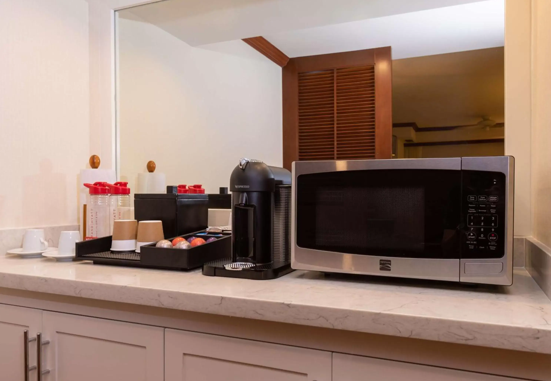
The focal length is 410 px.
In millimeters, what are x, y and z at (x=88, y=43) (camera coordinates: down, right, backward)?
(-616, -782, -1713)

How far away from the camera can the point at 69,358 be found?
1.00 metres

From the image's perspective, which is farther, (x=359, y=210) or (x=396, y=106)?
(x=396, y=106)

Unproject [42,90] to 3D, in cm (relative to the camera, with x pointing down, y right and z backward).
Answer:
(-36, -85, -149)

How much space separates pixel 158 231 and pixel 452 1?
1106 mm

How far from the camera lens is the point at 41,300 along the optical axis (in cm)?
105

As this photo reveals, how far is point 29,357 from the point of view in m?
1.03

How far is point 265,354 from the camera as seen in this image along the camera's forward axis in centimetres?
79

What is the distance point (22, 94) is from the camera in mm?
1424

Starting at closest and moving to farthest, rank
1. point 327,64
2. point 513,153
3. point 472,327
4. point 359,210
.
point 472,327 < point 359,210 < point 513,153 < point 327,64

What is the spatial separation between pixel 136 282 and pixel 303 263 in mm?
382

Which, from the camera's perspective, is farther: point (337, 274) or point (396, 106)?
point (396, 106)

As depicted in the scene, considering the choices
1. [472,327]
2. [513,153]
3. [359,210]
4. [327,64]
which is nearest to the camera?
[472,327]

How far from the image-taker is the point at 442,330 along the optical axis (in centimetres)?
64

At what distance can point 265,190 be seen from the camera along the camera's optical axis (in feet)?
3.42

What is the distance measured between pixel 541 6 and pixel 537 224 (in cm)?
53

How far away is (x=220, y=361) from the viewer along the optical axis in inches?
32.8

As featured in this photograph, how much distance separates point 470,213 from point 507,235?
0.08 meters

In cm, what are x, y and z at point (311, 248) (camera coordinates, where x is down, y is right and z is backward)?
(13, 8, -96)

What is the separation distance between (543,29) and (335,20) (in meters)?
0.65

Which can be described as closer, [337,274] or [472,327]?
[472,327]

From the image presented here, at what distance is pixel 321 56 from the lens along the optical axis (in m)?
1.40

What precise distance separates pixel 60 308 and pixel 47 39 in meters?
1.04
